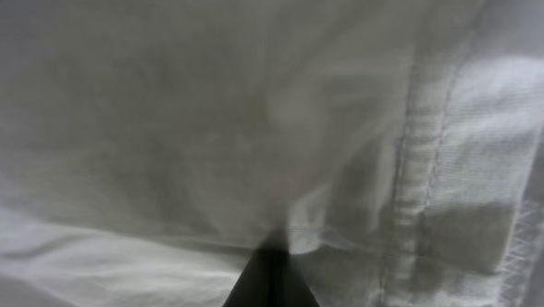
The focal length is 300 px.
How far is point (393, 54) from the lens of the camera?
0.068 m

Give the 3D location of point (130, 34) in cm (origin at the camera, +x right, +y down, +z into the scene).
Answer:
(-3.3, -2.7, 6.9)

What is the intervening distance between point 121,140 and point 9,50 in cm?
3.3

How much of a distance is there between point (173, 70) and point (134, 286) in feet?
0.284

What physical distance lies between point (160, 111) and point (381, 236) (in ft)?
0.240

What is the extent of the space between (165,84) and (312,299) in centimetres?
6.1

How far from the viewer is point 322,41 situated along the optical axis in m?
0.068

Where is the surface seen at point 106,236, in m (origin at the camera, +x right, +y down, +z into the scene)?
(-0.058, 0.029, 0.105)

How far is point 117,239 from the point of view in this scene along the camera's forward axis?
105 millimetres

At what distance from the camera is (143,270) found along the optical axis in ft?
0.361

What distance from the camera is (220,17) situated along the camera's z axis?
0.213ft

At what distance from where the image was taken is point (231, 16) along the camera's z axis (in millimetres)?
65

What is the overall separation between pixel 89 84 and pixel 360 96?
0.227ft

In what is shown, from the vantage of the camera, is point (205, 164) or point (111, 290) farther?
point (111, 290)

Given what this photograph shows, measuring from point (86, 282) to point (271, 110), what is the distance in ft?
0.345

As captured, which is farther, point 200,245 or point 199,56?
point 200,245

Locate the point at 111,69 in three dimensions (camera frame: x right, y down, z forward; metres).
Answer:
(-0.040, -0.021, 0.074)

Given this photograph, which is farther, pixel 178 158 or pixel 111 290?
pixel 111 290

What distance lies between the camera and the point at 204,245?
10.2cm

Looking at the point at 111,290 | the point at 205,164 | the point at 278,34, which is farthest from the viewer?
the point at 111,290

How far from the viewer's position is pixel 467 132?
7.4cm

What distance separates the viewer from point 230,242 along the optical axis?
100mm

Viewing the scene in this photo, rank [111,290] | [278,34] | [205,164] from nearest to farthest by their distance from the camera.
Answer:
1. [278,34]
2. [205,164]
3. [111,290]
